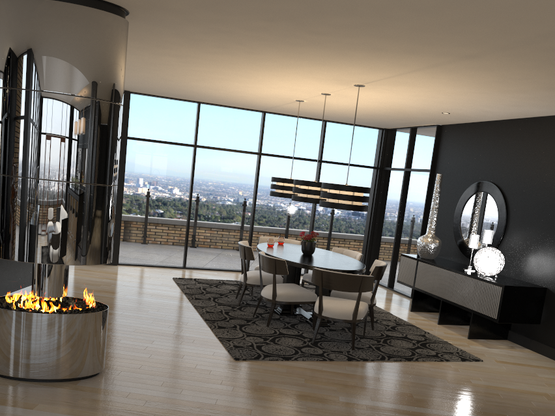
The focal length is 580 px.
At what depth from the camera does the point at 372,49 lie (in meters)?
4.65

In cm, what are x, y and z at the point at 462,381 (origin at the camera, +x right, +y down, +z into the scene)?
(172, 161, 525)

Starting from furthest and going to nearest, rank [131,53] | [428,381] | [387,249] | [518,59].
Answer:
1. [387,249]
2. [131,53]
3. [428,381]
4. [518,59]

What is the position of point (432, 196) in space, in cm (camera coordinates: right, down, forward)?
(220, -15, 828)

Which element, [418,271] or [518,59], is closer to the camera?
[518,59]

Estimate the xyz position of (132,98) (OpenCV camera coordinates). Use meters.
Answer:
(-2.27, -1.70, 9.13)

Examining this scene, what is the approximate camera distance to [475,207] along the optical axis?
798 cm

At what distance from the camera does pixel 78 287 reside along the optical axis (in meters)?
7.30

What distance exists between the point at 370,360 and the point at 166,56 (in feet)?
11.9

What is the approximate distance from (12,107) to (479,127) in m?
6.22

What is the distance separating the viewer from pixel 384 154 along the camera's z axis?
10412 mm

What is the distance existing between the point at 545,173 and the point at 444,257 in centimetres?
210

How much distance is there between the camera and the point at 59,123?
398cm

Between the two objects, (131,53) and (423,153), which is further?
(423,153)

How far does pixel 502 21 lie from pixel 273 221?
22.0 feet

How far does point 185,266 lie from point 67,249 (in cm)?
553

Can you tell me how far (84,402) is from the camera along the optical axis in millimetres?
3831

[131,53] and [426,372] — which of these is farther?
[131,53]

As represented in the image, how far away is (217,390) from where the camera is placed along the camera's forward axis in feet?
14.2

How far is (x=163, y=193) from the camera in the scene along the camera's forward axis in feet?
30.8

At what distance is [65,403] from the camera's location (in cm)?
378

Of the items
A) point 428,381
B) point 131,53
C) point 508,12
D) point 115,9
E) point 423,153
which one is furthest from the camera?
point 423,153

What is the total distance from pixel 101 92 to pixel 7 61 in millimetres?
641
